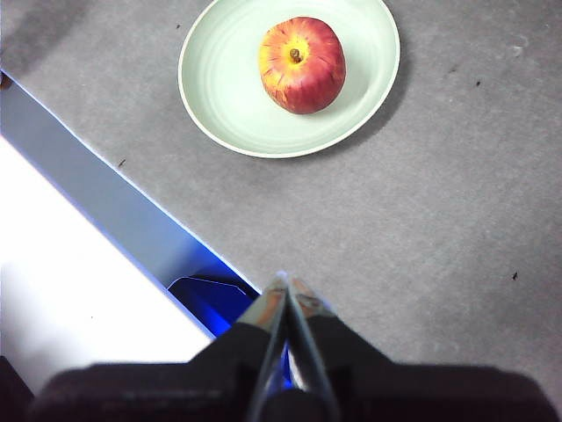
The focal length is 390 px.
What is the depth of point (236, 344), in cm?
8.6
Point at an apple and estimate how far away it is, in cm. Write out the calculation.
Location: (301, 59)
Endpoints: (261, 75), (344, 55)
Apparent span = √((344 − 261)² + (75 − 55)²) = 85 px
Real span ≈ 6.6 cm
Depth = focal length × real span ÷ apparent span = 390 × 6.6 ÷ 85 = 30.3 cm
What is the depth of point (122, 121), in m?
0.390
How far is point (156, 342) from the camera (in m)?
0.331
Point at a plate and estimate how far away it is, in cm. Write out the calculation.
Location: (226, 101)
Endpoints: (178, 79), (393, 79)
Apparent span = 393 − 178 = 215 px
Real span ≈ 19.1 cm
Depth = focal length × real span ÷ apparent span = 390 × 19.1 ÷ 215 = 34.6 cm
